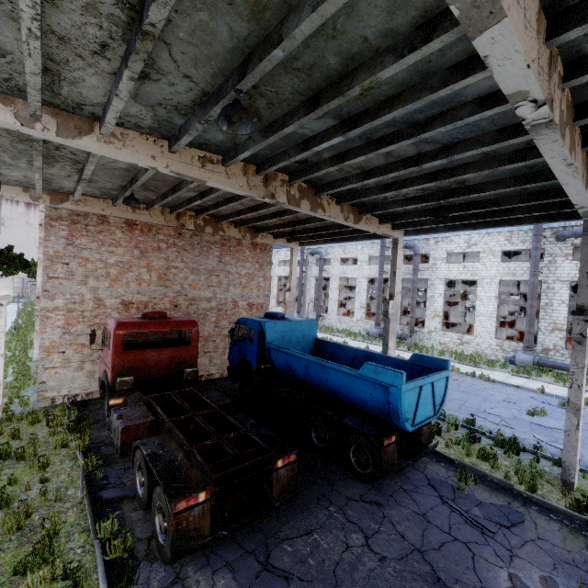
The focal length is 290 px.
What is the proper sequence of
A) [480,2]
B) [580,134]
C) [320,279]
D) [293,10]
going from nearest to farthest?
1. [480,2]
2. [293,10]
3. [580,134]
4. [320,279]

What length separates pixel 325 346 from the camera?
1265cm

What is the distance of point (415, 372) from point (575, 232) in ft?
67.6

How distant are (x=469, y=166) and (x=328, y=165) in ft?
10.8

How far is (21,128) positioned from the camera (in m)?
5.00

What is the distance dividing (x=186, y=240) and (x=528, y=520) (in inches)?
610

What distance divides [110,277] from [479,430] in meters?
16.1

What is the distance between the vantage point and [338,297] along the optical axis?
3912cm

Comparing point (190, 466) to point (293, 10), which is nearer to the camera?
point (293, 10)

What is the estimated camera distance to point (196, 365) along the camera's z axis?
11188 mm

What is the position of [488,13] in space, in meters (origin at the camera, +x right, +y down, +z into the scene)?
(1.64, -2.37, 2.48)

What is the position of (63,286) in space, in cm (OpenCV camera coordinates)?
(-903, -31, 1153)

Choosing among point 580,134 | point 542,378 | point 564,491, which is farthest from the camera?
point 542,378

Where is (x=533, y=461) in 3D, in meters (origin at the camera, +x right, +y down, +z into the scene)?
(7.47, 5.23, 9.17)

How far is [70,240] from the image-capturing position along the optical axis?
456 inches

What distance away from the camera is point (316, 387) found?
1023 cm

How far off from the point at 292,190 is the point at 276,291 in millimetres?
40814

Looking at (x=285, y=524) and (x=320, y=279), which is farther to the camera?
(x=320, y=279)

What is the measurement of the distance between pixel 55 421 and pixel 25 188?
7.97 m

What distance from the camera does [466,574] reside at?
18.1 ft

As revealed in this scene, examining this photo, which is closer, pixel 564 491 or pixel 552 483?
pixel 564 491

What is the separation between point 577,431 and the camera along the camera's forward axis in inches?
320

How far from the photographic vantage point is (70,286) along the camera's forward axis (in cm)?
1166
